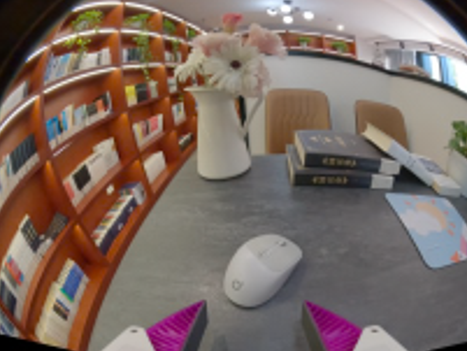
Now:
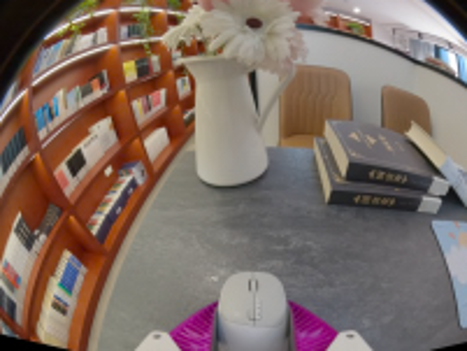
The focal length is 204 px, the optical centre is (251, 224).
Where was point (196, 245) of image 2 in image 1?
[199, 212]
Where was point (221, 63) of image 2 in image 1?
[216, 92]
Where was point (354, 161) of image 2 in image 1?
[309, 152]
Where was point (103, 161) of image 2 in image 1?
[106, 179]
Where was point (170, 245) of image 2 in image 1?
[180, 214]
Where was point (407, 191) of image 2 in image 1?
[358, 172]
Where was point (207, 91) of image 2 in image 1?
[207, 111]
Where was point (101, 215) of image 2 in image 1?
[103, 229]
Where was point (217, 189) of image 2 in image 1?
[213, 181]
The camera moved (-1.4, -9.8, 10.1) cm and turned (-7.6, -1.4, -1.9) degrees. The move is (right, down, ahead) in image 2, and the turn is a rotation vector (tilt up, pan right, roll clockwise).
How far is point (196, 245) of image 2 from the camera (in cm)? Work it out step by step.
Match in image 1: (199, 212)
Lens distortion: small
Corrected for the turn = (199, 212) rotated by (7.6, 1.4, 1.9) degrees = (204, 183)
Disparity in y = 183 - 245 = -62 px
Pixels from centre = 183 - 224 = -41 px
Depth = (focal length × move down - pixels from centre × move ahead) / disparity = (204 × (-9.8) - (-41) × 10.1) / (-62) = (-1999.2 - (-414.1)) / (-62) = -1585.1 / (-62) = 25.6 cm
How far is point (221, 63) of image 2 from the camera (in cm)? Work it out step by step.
Match in image 1: (216, 92)
Lens distortion: too large to triangulate
Estimated depth ≈ 18.6 cm
